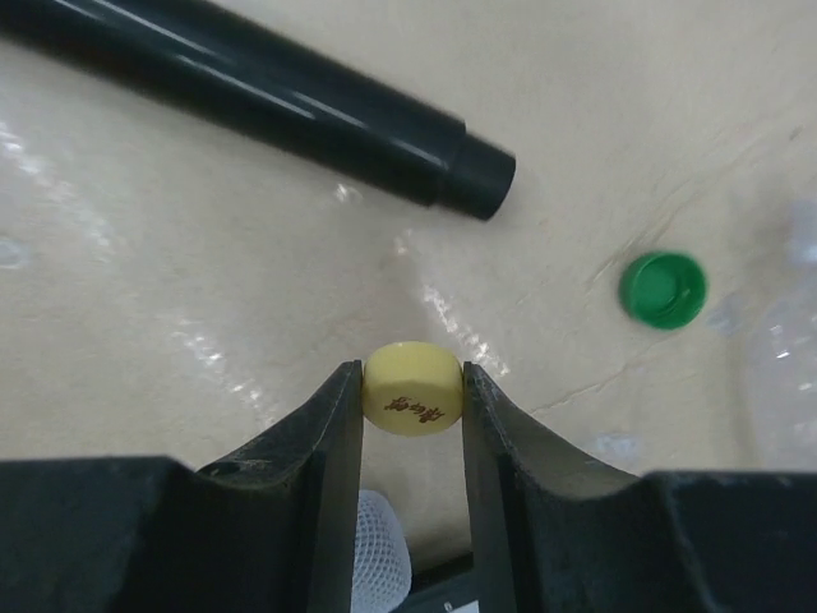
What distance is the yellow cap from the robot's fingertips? About 2.0cm
